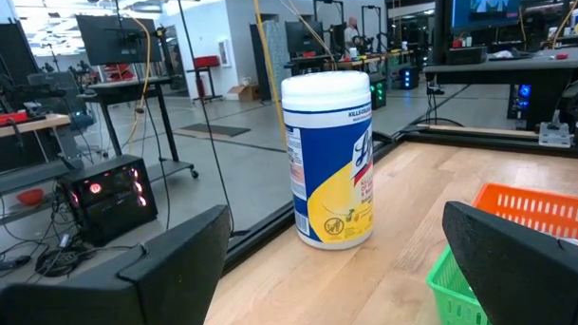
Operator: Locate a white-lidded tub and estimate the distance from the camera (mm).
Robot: (330, 157), 328 millimetres
